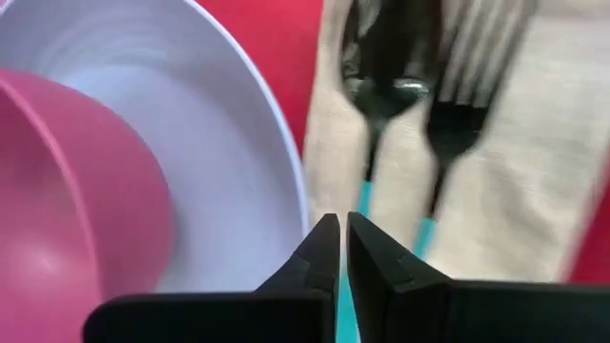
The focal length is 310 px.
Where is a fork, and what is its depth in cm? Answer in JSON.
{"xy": [460, 110], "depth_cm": 13.0}
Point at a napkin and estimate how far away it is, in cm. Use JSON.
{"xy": [519, 195], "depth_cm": 12.7}
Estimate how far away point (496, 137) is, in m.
0.13
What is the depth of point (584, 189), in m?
0.12
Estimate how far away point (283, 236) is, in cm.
16.3
